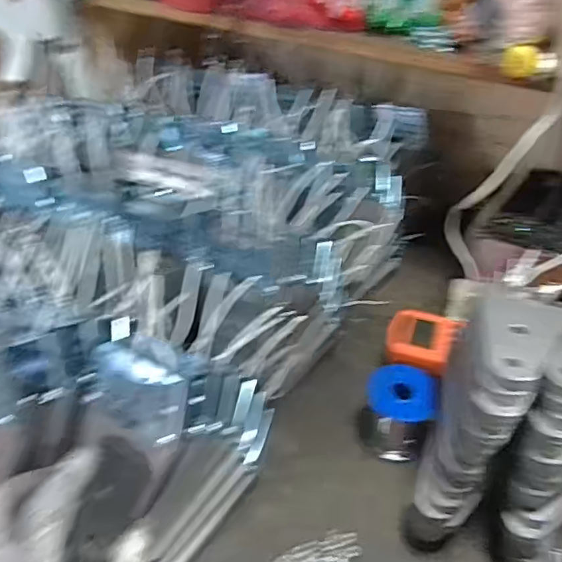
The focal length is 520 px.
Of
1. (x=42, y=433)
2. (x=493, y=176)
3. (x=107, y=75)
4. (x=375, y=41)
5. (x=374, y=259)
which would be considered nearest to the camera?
(x=42, y=433)

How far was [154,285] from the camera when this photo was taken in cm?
44.4

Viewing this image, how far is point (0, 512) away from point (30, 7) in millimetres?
549

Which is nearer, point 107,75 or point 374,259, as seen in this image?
point 374,259

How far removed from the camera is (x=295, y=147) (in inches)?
21.67

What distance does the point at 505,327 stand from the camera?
352 millimetres

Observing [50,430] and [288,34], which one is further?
[288,34]

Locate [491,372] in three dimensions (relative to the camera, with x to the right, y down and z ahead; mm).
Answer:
(135, 58, 330)

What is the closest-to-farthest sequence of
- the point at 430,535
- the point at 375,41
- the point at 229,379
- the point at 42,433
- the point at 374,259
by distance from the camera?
the point at 42,433 < the point at 229,379 < the point at 430,535 < the point at 375,41 < the point at 374,259

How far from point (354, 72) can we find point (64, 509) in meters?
0.596

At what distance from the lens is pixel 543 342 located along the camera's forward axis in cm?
34.6

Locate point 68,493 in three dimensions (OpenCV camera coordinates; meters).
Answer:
(-0.113, 0.113, 0.305)

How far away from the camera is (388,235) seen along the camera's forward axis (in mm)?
631

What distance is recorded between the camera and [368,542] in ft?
1.429

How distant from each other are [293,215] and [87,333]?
22.1 cm

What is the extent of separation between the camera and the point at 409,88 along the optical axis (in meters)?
0.756

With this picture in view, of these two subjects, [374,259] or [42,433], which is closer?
[42,433]

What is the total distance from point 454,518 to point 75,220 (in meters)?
0.384

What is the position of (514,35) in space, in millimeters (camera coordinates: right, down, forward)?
(246, -259, 511)

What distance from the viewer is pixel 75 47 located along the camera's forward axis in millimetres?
649

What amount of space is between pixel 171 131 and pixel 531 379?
44.5cm

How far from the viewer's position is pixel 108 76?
27.63 inches

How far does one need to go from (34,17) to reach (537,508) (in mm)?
710
